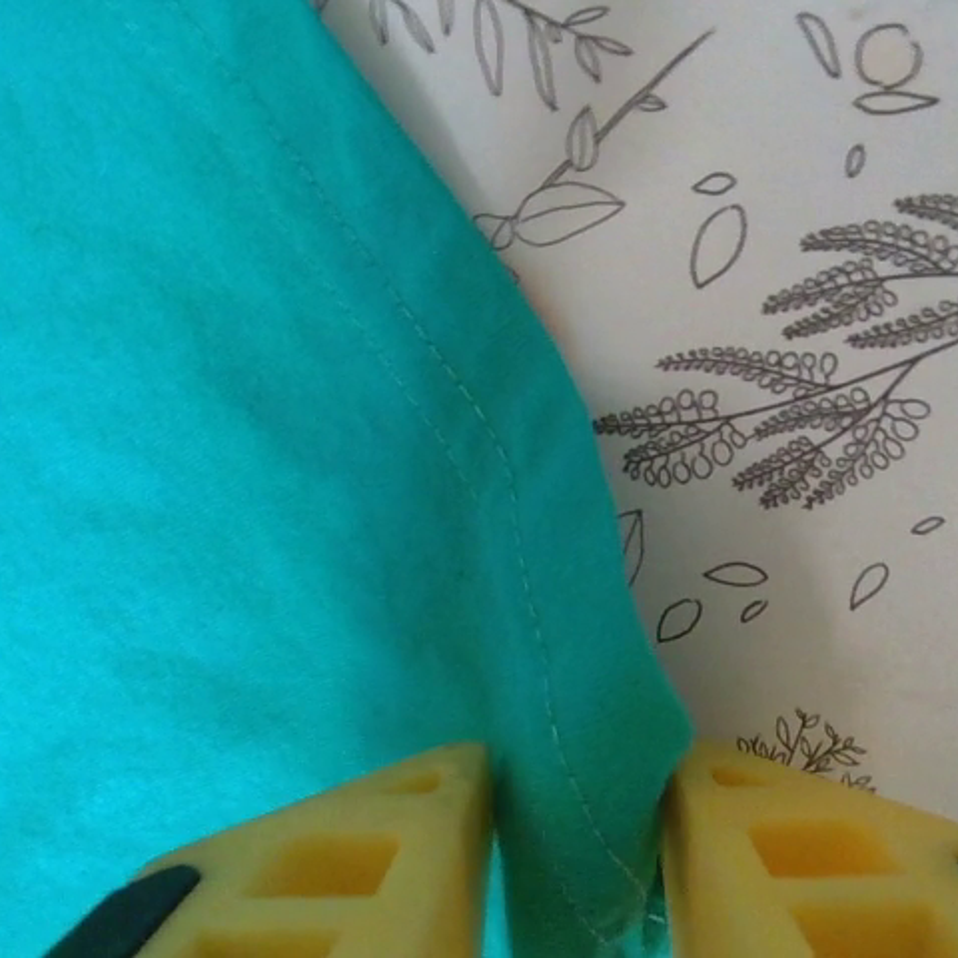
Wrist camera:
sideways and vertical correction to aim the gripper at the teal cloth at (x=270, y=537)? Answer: left: 3.9 centimetres; up: 2.3 centimetres
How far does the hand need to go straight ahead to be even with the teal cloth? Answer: ~1.7 centimetres
